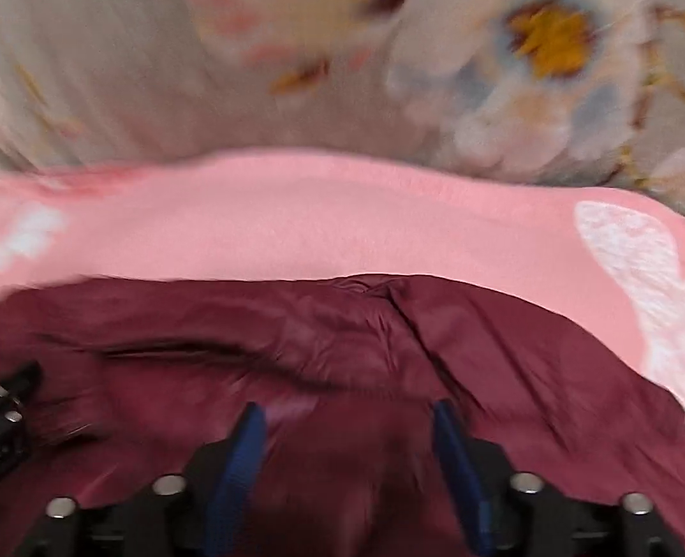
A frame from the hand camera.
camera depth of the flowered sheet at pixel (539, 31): 21.2 cm
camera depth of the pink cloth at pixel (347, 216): 26.5 cm
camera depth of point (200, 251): 25.1 cm
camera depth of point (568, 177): 30.7 cm
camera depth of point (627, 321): 20.9 cm
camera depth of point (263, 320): 19.4 cm
